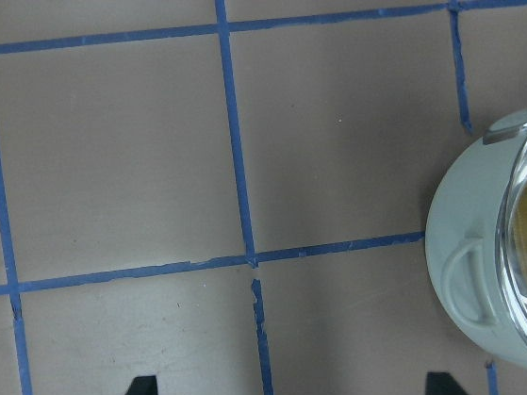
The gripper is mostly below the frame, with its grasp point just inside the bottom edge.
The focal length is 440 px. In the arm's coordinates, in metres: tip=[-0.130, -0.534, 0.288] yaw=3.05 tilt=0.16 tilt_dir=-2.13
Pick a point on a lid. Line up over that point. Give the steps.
Lid: at (525, 226)
Going straight down, the gripper lands at: (248, 292)
Offset right in the picture ≈ 0.273 m
Offset up in the picture ≈ 0.061 m
Picture right, in the arm's axes = (cos(yaw), sin(yaw)) = (cos(3.05), sin(3.05)) = (-0.996, 0.091)
Picture up, in the arm's axes = (-sin(yaw), cos(yaw)) = (-0.091, -0.996)
Move = offset right * picture right + offset up * picture up = 0.273 * (-0.996, 0.091) + 0.061 * (-0.091, -0.996) = (-0.277, -0.036) m
New position = tip + move = (-0.130, -0.534) + (-0.277, -0.036) = (-0.407, -0.570) m
Length of the move = sqrt((-0.277)^2 + (-0.036)^2) = 0.279 m
Lined up before moving (within 0.02 m)? 0.279 >= 0.02, so no
